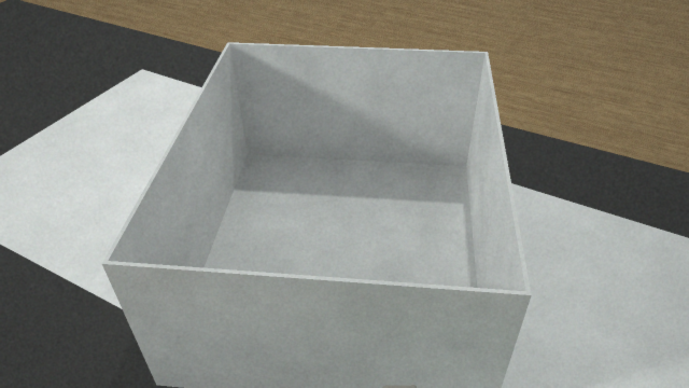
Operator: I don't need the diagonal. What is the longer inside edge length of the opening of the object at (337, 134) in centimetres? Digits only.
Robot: 23.8
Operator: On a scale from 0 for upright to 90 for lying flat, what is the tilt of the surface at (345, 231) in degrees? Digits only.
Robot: 90
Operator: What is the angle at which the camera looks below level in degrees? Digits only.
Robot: 41
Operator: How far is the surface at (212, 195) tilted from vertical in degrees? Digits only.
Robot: 0
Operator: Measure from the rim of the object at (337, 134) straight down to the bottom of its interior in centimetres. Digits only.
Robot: 11.4
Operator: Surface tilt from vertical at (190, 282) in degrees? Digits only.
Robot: 0
